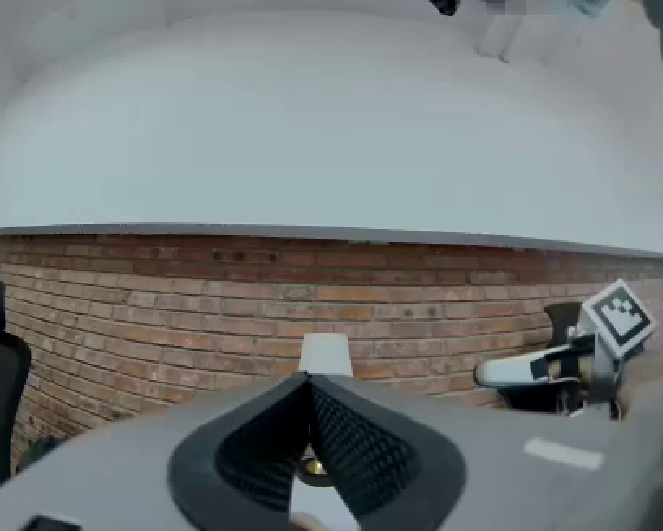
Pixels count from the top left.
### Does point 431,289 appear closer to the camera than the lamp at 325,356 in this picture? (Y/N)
N

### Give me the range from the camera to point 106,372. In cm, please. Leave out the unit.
60.9

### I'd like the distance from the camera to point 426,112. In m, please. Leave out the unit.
0.889

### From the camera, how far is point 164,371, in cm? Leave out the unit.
64.8

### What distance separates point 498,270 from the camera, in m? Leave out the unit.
0.876

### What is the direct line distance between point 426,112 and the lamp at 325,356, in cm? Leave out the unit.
98.6

